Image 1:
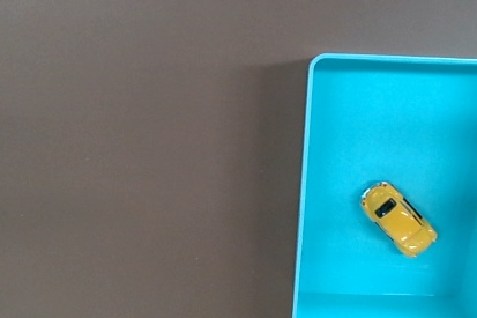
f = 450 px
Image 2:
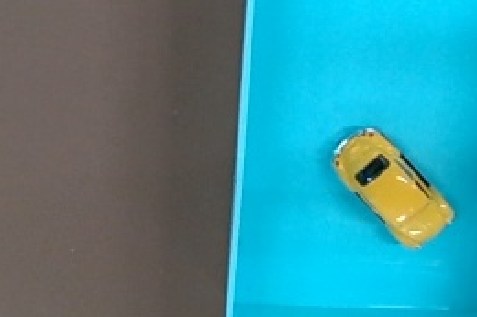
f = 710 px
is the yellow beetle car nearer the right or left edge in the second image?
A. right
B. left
A.

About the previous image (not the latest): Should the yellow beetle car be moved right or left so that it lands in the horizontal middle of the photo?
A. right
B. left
B.

